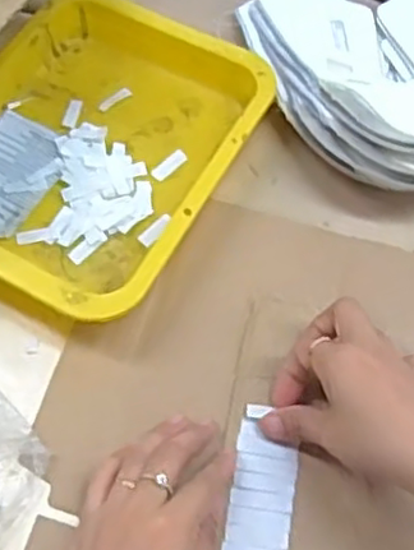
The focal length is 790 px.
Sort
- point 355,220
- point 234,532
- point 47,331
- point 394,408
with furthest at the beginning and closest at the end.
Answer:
1. point 355,220
2. point 47,331
3. point 234,532
4. point 394,408

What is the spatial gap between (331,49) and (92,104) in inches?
7.66

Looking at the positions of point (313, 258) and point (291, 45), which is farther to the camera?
point (291, 45)

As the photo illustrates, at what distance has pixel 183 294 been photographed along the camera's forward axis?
1.772 ft

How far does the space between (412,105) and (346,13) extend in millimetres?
108

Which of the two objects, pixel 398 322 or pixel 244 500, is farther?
pixel 398 322

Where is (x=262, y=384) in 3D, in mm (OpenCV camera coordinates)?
(34, 68, 513)

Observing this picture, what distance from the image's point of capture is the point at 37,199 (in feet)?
1.847

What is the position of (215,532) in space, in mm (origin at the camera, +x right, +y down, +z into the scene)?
(4, 142, 456)

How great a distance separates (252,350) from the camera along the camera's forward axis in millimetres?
524

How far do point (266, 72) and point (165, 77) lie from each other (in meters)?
0.086

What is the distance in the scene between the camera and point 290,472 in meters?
0.490

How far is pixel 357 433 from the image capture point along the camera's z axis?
1.419 feet

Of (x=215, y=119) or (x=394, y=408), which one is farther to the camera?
(x=215, y=119)

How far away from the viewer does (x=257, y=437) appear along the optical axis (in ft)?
1.631

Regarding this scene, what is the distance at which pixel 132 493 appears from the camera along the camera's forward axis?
1.454 feet

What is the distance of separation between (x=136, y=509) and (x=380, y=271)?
240 mm

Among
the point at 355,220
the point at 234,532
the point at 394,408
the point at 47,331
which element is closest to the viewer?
the point at 394,408

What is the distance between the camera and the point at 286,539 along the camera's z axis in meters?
0.469

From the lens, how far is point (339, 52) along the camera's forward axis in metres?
0.628

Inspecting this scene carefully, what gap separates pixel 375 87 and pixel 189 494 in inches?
13.66

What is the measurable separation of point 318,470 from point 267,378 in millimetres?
63

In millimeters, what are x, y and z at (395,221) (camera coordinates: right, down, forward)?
(135, -40, 586)
